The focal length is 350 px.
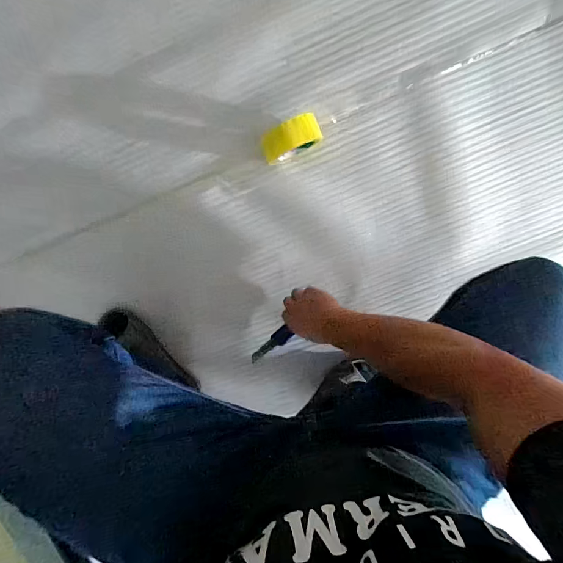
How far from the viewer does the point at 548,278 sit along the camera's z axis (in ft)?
1.570

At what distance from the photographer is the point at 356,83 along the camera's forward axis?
655 millimetres

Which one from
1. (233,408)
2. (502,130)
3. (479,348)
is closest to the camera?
(479,348)

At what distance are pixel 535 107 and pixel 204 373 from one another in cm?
83.8

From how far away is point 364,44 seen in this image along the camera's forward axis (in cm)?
64.3

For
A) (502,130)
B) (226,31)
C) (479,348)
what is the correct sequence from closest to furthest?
(479,348), (226,31), (502,130)

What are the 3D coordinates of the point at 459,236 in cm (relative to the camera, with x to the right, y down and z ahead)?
(36.3, -9.3, 71.7)

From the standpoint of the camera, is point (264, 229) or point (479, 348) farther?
point (264, 229)

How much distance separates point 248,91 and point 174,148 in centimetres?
17.7

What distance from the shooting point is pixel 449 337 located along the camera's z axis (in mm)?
399

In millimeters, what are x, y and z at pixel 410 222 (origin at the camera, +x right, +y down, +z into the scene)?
(255, -117, 699)

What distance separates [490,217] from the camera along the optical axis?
0.699m

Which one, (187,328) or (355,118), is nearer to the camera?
(355,118)

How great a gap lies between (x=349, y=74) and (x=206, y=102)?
0.272 meters

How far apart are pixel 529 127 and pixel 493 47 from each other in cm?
16.7

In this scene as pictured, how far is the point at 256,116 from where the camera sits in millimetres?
670

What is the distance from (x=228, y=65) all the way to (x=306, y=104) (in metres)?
0.157

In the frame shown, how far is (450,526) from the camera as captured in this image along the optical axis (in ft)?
0.710

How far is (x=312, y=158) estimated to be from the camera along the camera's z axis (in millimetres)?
682

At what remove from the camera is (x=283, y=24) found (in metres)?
0.633

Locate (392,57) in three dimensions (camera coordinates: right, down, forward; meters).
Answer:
(0.203, -0.410, 0.645)

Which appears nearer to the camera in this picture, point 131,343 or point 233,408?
point 233,408

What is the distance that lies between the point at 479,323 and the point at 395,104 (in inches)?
16.71
